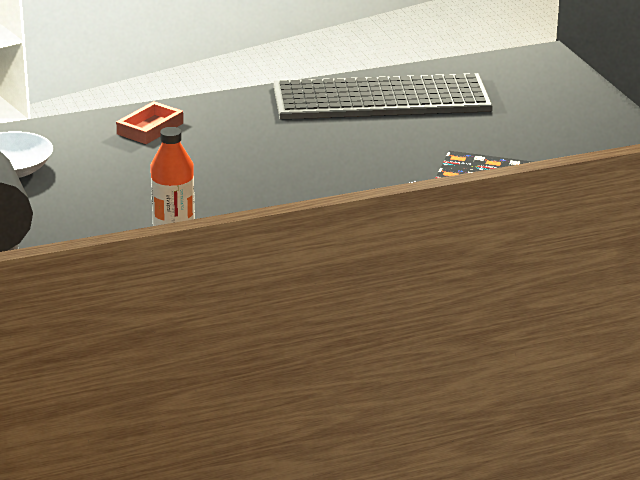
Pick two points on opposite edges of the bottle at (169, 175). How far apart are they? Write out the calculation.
Real span ≈ 6.0 cm
Edges: (151, 176), (193, 175)
Span in pixels = √((193 − 151)² + (176 − 175)²) = 42 px
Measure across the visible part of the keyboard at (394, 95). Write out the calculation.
Real span ≈ 35.8 cm
Edges: (276, 100), (486, 92)
Span in pixels = √((486 − 276)² + (100 − 92)²) = 210 px
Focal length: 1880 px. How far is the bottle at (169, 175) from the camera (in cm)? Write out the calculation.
Depth = focal length × real span ÷ span in pixels = 1880 × 6.0 ÷ 42 = 268.6 cm
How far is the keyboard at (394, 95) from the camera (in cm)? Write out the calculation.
Depth = focal length × real span ÷ span in pixels = 1880 × 35.8 ÷ 210 = 320.5 cm
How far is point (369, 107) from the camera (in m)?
3.14
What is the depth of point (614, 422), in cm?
244.7
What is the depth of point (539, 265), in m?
2.28
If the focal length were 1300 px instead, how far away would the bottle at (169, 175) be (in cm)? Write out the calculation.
Depth = focal length × real span ÷ span in pixels = 1300 × 6.0 ÷ 42 = 185.7 cm
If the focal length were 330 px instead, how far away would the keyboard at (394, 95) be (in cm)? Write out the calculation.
Depth = focal length × real span ÷ span in pixels = 330 × 35.8 ÷ 210 = 56.3 cm
